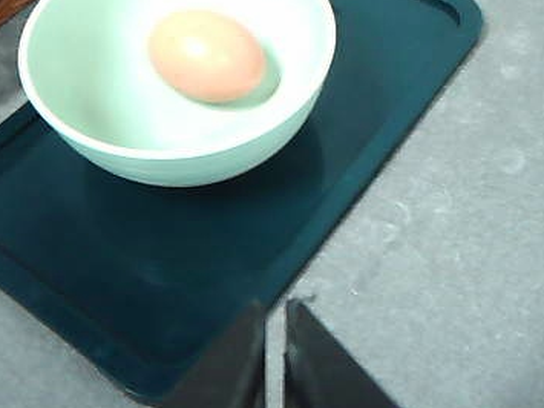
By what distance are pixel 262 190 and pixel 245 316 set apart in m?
0.20

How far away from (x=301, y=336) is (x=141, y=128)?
0.775 feet

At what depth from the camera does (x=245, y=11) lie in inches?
13.22

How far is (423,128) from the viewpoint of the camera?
1.118 feet

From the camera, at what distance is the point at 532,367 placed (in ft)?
0.91

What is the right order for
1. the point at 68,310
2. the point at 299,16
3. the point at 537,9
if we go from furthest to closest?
the point at 537,9 → the point at 299,16 → the point at 68,310

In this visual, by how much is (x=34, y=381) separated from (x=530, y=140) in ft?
0.81

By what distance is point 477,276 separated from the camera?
0.30m

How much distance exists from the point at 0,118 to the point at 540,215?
266mm

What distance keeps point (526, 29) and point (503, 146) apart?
0.271 feet

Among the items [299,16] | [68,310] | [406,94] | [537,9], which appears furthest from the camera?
[537,9]

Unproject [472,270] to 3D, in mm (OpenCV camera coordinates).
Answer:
(86, 28, 301)

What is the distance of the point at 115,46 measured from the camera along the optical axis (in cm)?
33.3

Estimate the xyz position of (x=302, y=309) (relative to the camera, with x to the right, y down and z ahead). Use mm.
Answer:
(5, 18, 123)

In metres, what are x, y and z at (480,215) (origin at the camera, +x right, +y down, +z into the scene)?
(0.094, 0.005, 0.314)

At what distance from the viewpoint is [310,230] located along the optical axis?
0.30 m

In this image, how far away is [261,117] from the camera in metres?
0.33

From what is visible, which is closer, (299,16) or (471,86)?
(299,16)

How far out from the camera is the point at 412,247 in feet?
1.01

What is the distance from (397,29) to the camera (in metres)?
0.37

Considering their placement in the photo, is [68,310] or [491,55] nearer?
[68,310]

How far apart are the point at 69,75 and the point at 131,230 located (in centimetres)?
7.5

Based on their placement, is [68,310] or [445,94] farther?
[445,94]
